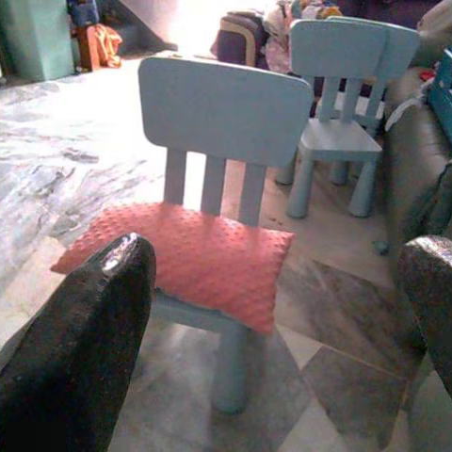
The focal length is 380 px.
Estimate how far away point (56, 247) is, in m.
1.251
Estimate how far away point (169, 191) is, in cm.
90.4
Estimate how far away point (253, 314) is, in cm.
66.7
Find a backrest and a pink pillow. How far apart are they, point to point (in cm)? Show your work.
Backrest: at (218, 110), depth ≈ 80.4 cm
Pink pillow: at (218, 263), depth ≈ 69.8 cm
Gap in the image plane ≈ 30.8 cm
Depth gap = 80.4 − 69.8 = 10.6 cm
Distance = √(gap in the image plane² + depth gap²) = √(30.8² + 10.6²) = 32.6 cm
